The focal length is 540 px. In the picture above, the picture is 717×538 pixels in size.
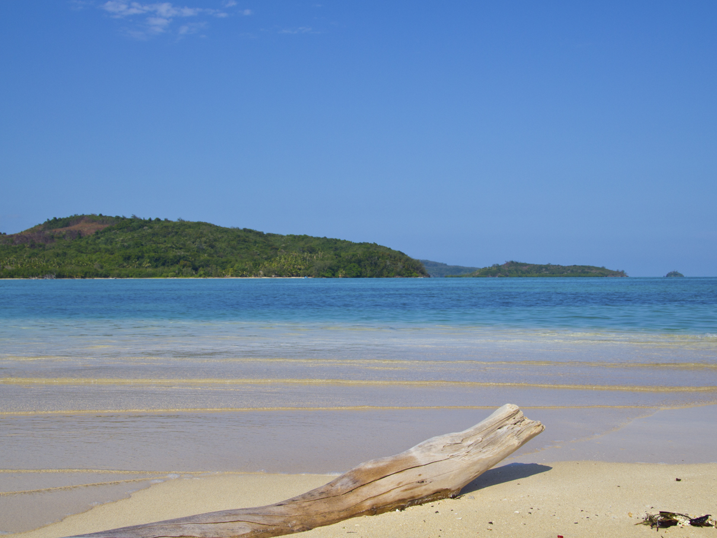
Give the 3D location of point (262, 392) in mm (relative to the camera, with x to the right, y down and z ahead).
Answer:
(-1395, 1806, 7840)

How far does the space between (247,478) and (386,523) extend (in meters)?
1.42

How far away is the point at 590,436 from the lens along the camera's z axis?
559 cm

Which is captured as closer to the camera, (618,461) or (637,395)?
(618,461)

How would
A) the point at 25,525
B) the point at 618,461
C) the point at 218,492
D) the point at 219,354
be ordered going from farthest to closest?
the point at 219,354 → the point at 618,461 → the point at 218,492 → the point at 25,525

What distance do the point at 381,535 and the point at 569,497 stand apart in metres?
1.49

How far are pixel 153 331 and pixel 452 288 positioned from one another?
60.6 metres

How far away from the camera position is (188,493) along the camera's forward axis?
13.1 feet

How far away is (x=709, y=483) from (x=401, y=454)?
242 centimetres

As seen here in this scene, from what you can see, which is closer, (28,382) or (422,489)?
(422,489)

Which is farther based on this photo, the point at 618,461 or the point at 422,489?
the point at 618,461

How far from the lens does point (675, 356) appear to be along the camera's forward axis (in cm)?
1161

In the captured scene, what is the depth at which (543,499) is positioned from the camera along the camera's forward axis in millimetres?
3813

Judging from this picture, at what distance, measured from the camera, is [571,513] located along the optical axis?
11.7 feet

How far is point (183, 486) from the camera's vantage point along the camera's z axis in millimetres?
4146

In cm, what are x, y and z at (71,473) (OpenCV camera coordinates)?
(-234, 167, 438)

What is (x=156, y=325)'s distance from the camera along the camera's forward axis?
19667mm

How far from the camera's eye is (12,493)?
394cm

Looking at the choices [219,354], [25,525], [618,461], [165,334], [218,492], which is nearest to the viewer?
[25,525]

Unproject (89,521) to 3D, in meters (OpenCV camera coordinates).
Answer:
(-1.74, 1.64, 3.48)

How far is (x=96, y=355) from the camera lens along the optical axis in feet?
38.9

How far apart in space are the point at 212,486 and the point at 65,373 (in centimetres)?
659

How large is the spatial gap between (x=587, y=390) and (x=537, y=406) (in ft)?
5.29
